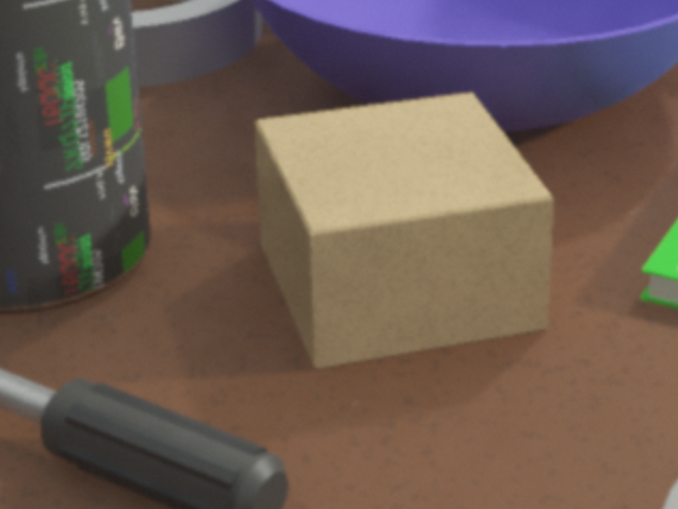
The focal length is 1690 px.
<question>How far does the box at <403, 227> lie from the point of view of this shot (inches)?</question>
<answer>17.7 inches.</answer>
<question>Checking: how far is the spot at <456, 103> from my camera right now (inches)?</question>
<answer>20.0 inches.</answer>
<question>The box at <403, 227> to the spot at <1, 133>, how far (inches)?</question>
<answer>4.4 inches.</answer>
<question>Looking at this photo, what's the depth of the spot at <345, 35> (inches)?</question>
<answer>21.1 inches.</answer>
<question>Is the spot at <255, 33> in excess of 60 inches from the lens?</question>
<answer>No.</answer>
